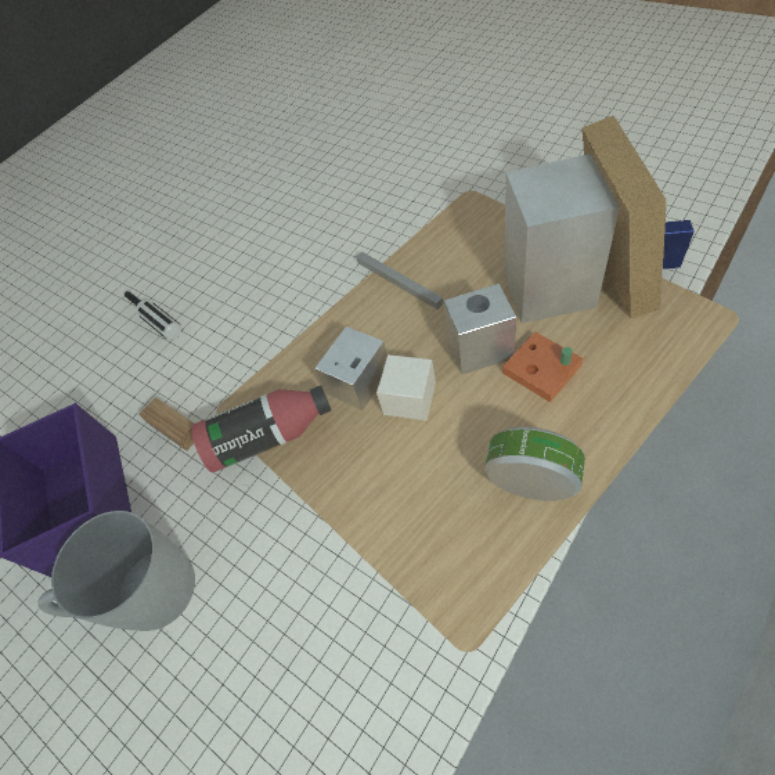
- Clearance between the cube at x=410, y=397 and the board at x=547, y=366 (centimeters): 7
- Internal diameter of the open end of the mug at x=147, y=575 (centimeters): 9
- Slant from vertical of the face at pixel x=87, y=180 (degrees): 90
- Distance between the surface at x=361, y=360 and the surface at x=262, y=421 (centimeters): 12
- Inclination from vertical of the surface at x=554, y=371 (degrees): 90
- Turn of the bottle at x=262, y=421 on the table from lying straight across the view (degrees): 21
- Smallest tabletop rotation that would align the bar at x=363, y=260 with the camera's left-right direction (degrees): 43
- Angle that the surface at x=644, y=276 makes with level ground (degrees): 90
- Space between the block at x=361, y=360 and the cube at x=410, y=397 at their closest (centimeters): 1
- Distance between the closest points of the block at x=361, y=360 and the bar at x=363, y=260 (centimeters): 10
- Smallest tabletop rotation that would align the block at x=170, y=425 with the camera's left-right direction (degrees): 35
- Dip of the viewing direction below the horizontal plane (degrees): 56
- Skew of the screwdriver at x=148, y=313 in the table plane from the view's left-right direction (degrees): 42
